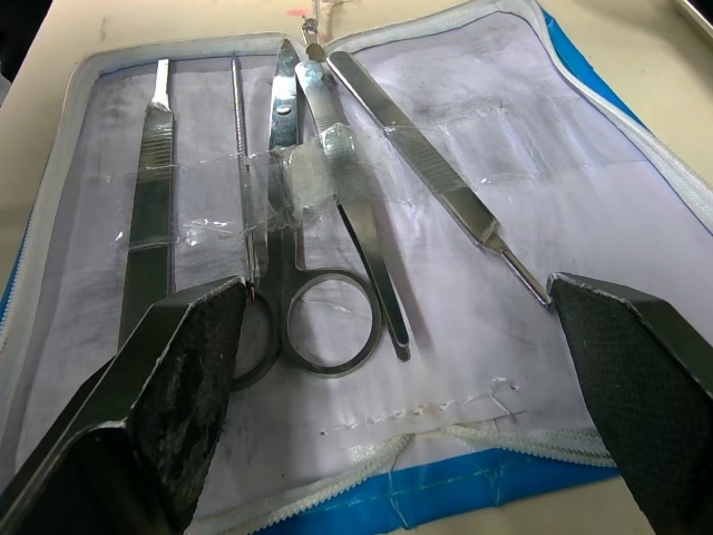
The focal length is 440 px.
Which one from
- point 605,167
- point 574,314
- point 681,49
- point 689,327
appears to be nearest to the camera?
point 689,327

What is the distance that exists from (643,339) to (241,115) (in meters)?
0.12

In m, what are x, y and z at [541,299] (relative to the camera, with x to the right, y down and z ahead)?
(0.042, 0.008, 0.101)

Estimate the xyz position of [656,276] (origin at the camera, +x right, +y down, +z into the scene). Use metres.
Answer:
(0.070, 0.003, 0.102)

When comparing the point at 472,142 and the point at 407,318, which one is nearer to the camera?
the point at 407,318

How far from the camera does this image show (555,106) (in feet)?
0.44

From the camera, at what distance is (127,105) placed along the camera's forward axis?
142 mm

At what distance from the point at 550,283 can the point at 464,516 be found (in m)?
0.05

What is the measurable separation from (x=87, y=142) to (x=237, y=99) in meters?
0.05

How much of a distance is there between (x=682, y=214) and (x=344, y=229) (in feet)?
0.28

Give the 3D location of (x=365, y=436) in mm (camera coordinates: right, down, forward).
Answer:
(2, 34, 86)

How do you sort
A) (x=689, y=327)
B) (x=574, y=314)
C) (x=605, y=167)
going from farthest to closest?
(x=605, y=167), (x=574, y=314), (x=689, y=327)

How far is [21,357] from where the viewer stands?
0.09 metres

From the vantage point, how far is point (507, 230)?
11.2 cm

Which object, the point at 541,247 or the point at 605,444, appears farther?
the point at 541,247

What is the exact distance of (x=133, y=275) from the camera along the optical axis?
10.4cm

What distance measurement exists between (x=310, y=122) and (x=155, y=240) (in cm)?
5.9

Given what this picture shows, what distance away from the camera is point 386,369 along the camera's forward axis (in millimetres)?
94

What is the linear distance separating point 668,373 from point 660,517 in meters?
0.02

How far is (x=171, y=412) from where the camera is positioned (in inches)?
2.44

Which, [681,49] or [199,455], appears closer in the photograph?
[199,455]

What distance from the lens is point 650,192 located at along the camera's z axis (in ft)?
0.37

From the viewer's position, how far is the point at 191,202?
117 millimetres
